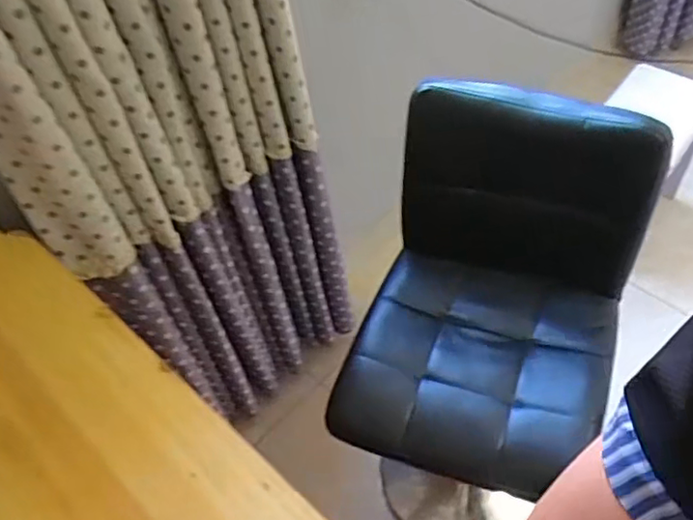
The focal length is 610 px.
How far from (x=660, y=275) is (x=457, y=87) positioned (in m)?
1.09

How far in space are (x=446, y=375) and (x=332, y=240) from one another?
47.5 cm

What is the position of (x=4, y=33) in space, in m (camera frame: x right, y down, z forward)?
(-0.380, -0.254, 0.744)

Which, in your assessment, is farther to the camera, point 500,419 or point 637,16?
point 637,16

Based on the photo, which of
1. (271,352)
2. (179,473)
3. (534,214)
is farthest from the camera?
(271,352)

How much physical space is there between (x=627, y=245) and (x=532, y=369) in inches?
10.80

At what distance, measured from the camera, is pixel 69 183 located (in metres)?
0.89

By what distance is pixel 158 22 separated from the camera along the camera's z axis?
0.88m

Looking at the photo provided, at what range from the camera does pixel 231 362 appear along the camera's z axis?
1365 millimetres

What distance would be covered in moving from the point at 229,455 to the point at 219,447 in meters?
0.01

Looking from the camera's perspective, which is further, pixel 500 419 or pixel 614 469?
pixel 500 419

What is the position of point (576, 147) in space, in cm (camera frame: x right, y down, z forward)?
(38.6, -18.9, 99.0)

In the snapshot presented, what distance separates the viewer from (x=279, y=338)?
4.970ft

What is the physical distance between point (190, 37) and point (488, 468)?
0.77 meters

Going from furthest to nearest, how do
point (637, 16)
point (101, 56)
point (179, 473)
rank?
point (637, 16)
point (101, 56)
point (179, 473)

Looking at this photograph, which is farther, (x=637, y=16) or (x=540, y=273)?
(x=637, y=16)

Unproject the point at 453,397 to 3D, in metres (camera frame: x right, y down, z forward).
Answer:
(0.179, 0.229, 0.996)

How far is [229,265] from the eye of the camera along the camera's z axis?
1.24 metres

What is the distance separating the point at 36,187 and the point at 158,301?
30.0cm

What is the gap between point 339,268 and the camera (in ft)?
4.82

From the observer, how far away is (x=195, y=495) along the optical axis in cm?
67.3

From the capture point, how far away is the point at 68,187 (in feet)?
2.94

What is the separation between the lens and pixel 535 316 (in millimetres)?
1098
